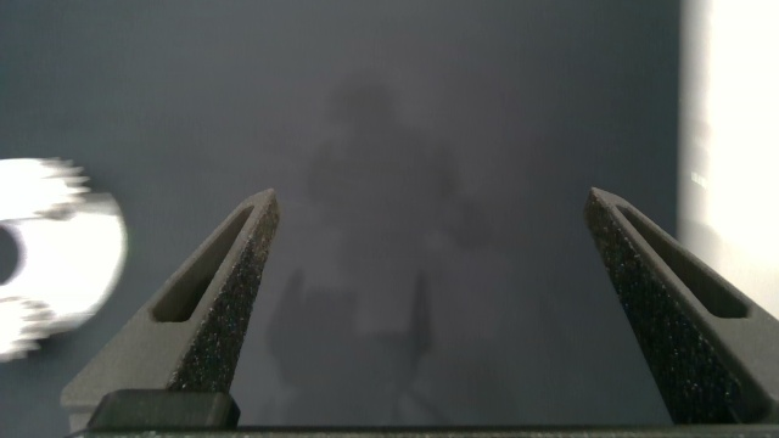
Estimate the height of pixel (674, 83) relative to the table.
2.5cm.
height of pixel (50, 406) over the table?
1.8cm.
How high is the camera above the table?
34.5cm.
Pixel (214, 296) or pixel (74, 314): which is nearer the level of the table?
Pixel (74, 314).
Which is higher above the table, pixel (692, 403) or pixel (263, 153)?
Pixel (692, 403).
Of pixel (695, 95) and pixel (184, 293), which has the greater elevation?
Pixel (184, 293).
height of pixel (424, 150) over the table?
0.0cm.
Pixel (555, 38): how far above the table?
1.7cm.
